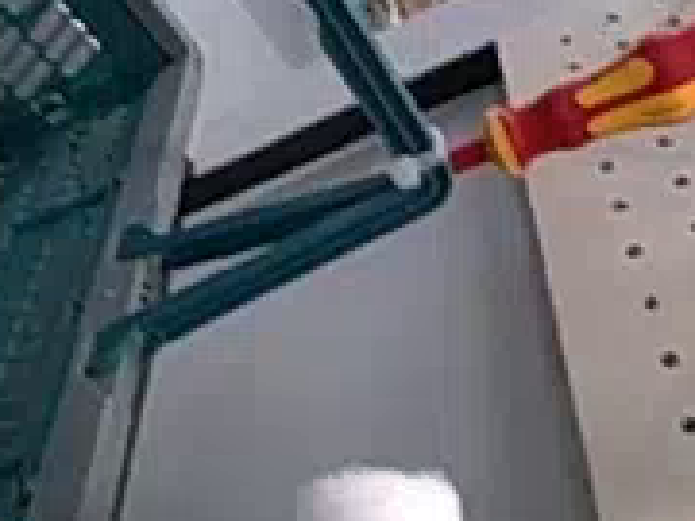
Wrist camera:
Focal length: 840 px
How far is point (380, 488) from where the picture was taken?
about 0.196 metres
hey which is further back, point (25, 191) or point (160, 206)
point (25, 191)
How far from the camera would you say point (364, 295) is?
about 0.461 metres
